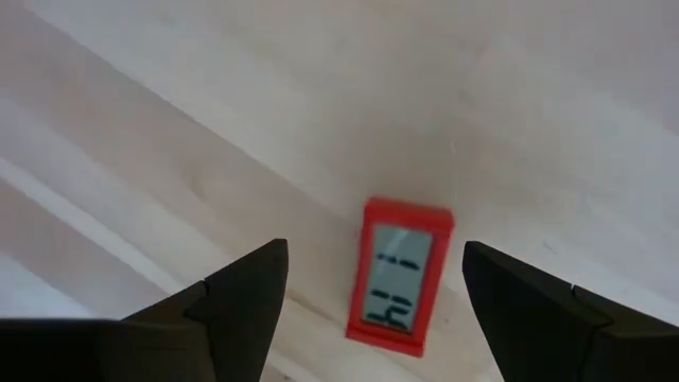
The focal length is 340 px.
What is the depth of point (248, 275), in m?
0.077
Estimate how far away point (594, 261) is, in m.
0.135
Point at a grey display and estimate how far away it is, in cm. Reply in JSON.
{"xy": [400, 287], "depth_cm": 14.4}
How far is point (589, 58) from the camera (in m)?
0.118
